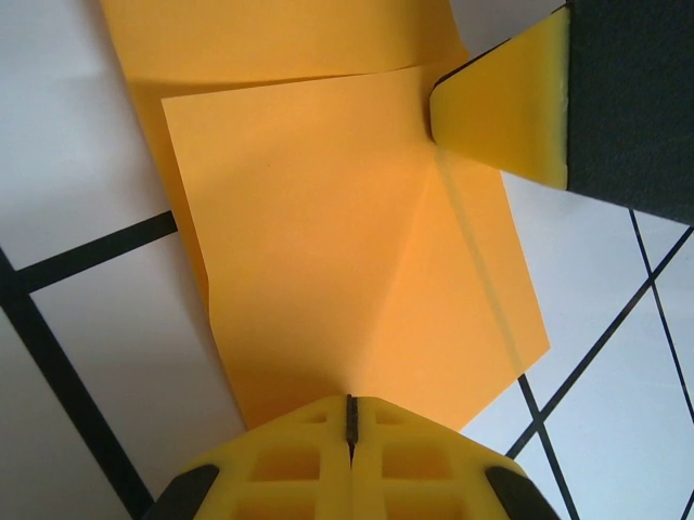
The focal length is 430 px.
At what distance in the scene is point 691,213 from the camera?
0.272ft

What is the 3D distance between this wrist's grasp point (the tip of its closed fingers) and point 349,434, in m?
0.021

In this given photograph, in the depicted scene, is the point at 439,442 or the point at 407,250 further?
the point at 407,250

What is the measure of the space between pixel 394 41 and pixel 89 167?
8.0cm

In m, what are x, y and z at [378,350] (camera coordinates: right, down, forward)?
(0.008, 0.021, 0.103)

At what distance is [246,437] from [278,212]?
0.044m

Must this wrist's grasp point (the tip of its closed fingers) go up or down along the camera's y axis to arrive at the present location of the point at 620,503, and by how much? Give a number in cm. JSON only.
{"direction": "down", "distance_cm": 5.6}

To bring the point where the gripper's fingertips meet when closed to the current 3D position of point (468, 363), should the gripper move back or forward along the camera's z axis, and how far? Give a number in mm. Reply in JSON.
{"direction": "forward", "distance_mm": 26}

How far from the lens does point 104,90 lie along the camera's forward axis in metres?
0.075

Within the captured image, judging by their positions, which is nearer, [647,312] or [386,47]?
[386,47]

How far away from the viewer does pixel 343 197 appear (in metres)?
0.100

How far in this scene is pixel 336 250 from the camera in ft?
0.322

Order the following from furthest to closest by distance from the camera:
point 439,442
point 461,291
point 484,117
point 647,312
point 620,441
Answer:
point 647,312
point 620,441
point 461,291
point 484,117
point 439,442

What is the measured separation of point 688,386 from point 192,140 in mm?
239

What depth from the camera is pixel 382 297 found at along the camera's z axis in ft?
0.343

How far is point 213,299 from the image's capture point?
8.2 cm

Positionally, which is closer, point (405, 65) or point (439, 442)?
point (439, 442)

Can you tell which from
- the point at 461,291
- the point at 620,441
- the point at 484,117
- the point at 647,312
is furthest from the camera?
the point at 647,312

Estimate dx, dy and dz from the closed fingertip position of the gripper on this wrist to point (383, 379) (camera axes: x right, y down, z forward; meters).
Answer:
(0.008, -0.006, 0.010)

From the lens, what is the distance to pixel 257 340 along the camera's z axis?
0.087 metres

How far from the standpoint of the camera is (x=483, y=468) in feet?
0.207

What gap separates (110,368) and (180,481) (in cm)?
2.4

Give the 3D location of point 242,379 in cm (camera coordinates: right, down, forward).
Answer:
(-2.0, 2.3, 8.5)

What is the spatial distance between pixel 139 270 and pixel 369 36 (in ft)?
0.257

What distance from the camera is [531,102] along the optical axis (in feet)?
0.287

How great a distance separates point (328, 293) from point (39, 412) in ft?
0.183

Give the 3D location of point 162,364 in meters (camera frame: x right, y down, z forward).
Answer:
(-0.033, 0.018, 0.077)
